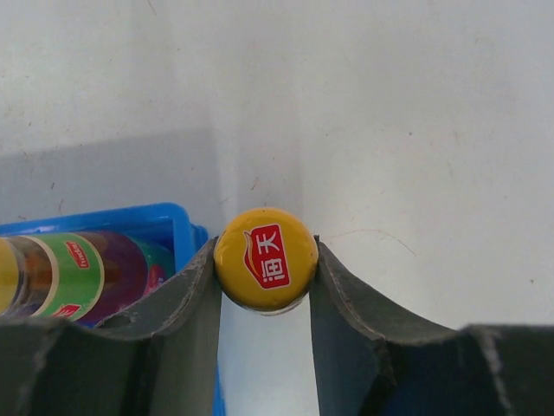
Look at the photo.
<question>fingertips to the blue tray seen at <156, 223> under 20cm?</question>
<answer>yep</answer>
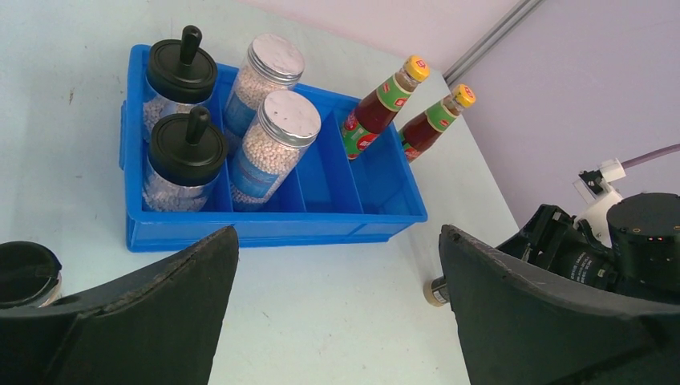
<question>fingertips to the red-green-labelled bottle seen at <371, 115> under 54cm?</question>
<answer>yep</answer>
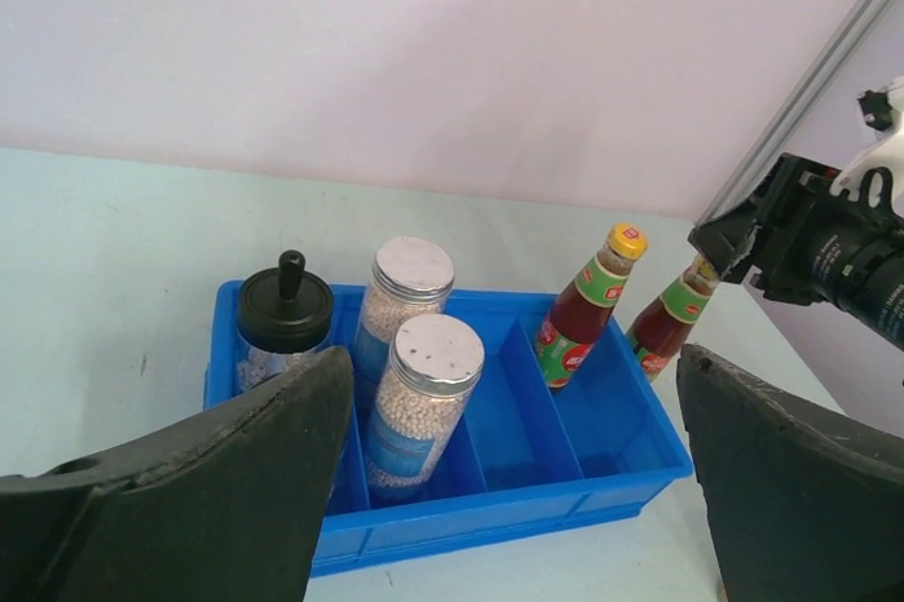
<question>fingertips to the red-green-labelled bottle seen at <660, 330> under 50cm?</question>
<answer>yep</answer>
